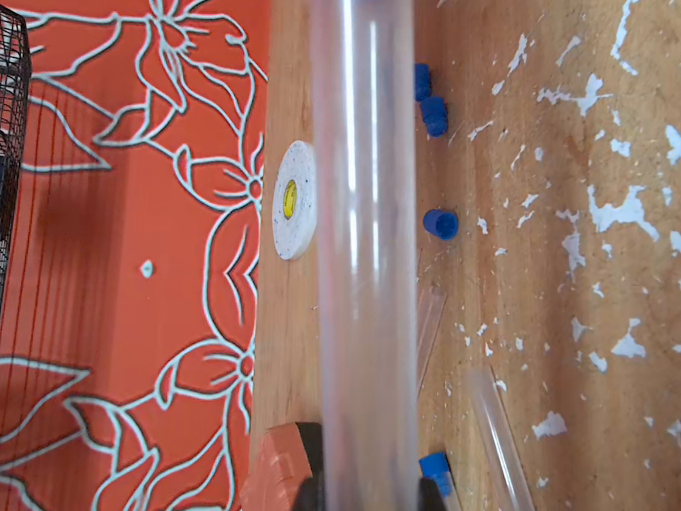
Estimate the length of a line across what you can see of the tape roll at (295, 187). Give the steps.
Real size ~ 12.3 cm
Opposite edges: (294, 141), (294, 257)
Apparent size = 257 - 141 = 116 px
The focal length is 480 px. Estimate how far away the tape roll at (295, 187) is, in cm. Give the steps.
Distance from the camera = focal length * real size / apparent size = 480 * 12.3 / 116 = 50.9 cm
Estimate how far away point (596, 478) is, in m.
0.195
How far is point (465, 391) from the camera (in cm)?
26.6
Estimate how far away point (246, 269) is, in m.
0.676
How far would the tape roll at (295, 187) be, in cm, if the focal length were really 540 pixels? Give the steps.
Distance from the camera = focal length * real size / apparent size = 540 * 12.3 / 116 = 57.3 cm
